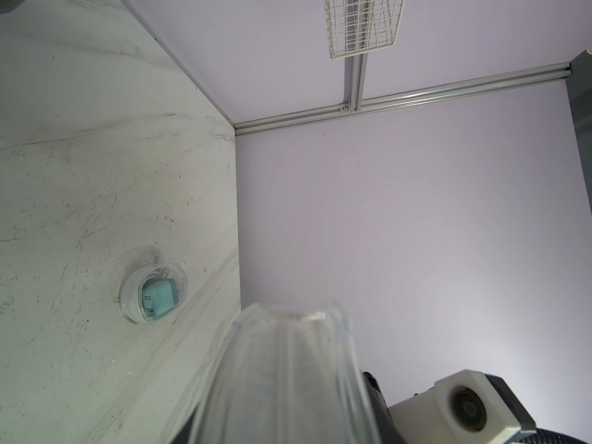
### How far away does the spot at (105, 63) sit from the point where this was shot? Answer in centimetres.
34.7 centimetres

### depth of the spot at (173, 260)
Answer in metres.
0.460 metres

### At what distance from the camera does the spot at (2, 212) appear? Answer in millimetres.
226 millimetres

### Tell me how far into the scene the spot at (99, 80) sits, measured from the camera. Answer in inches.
13.2 inches

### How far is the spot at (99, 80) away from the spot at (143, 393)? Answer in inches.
16.7 inches

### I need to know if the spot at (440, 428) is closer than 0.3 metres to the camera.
Yes

